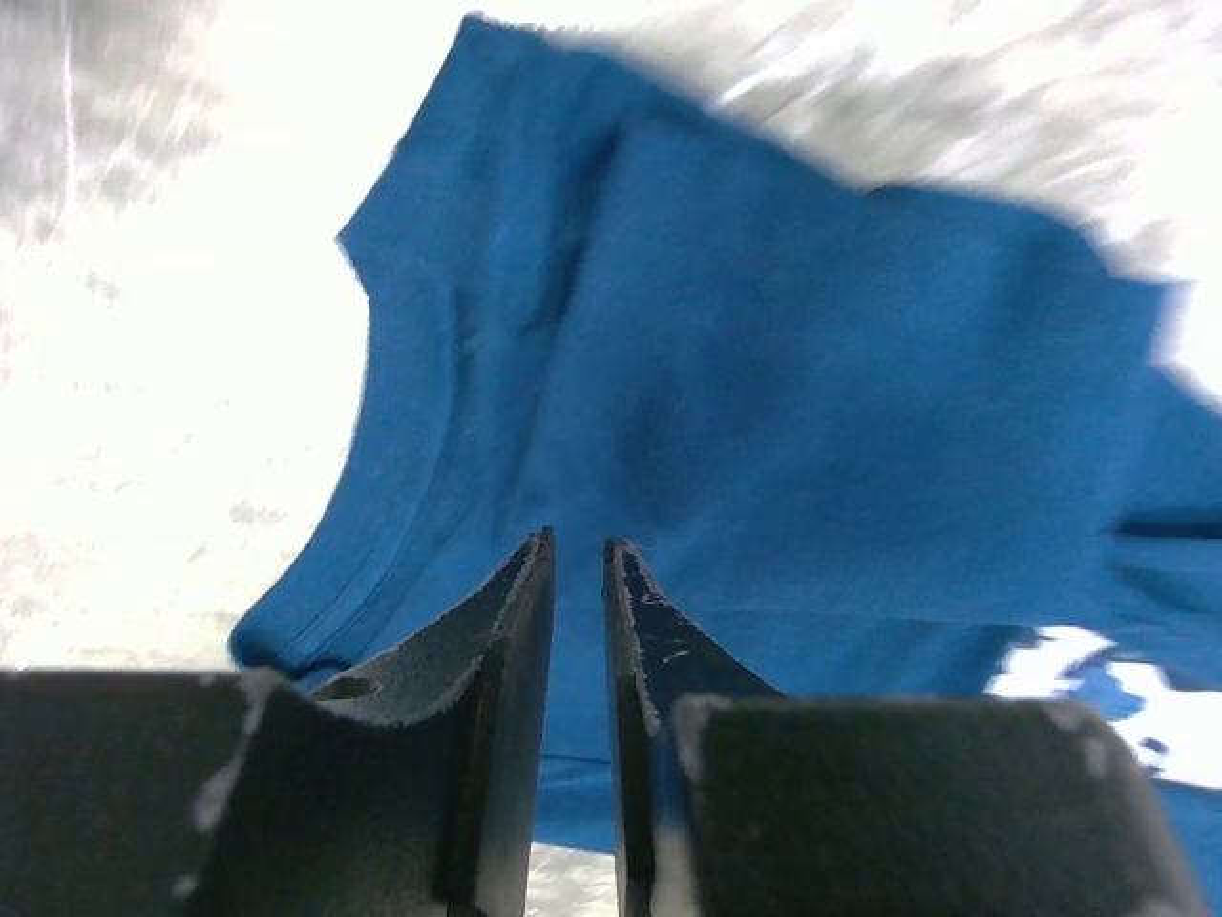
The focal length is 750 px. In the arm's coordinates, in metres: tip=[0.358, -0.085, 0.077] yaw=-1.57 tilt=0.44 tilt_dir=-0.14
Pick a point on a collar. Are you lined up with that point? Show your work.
Collar: at (411, 476)
Where the gripper would land: (574, 434)
Offset right in the image ≈ -0.047 m
Offset up in the image ≈ -0.016 m
Image right, in the arm's axes = (cos(yaw), sin(yaw)) = (cos(-1.57), sin(-1.57)) = (0.001, -1.000)
Image up, in the arm's axes = (-sin(yaw), cos(yaw)) = (1.000, 0.001)
Move = offset right × image right + offset up × image up = -0.047 × (0.001, -1.000) + (-0.016) × (1.000, 0.001) = (-0.016, 0.047) m
Target = tip + move = (0.358, -0.085) + (-0.016, 0.047) = (0.342, -0.038) m
Length of the move = √((-0.016)² + 0.047²) = 0.050 m
Lined up (within 0.02 m)? 0.050 ≥ 0.02, so no
